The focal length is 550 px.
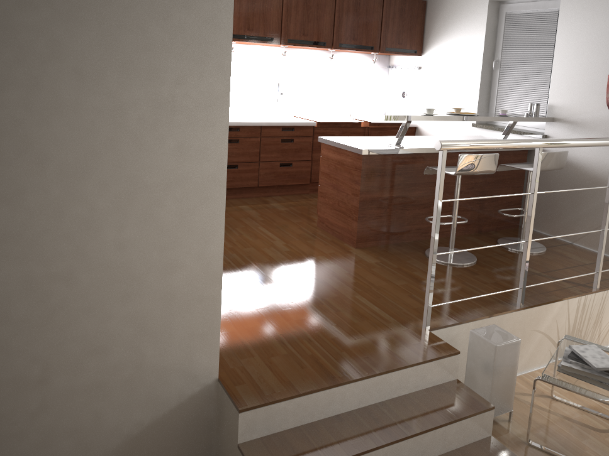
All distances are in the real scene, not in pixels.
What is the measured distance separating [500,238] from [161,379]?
3.36 m

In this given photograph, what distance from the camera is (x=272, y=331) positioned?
301cm

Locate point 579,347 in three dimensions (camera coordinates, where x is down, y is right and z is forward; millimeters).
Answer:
(605, 1414, 2953)

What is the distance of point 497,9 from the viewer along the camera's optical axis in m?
5.36

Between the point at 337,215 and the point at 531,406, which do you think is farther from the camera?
the point at 337,215

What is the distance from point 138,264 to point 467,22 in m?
4.69

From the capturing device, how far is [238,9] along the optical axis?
5.06 meters

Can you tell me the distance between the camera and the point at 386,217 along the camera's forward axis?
4447 millimetres

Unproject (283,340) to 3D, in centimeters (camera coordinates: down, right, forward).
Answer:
(56, -11, 293)

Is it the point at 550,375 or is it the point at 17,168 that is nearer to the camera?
the point at 17,168

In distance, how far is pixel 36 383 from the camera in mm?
2194

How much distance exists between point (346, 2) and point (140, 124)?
416cm

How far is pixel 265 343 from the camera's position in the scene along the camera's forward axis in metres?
2.89

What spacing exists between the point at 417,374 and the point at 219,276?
3.65 ft

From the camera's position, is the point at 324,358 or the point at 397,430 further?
the point at 324,358

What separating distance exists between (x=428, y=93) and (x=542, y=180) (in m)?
1.80

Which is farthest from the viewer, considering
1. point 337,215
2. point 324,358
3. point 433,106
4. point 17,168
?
point 433,106

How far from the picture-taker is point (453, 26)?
5741 millimetres

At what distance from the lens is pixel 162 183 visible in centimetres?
219

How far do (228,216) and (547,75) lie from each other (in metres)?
3.25

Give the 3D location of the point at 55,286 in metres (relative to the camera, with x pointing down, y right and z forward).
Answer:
(0.21, -0.93, 2.12)

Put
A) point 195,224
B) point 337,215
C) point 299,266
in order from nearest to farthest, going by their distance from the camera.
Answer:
point 195,224
point 299,266
point 337,215

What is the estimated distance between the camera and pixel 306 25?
17.8ft
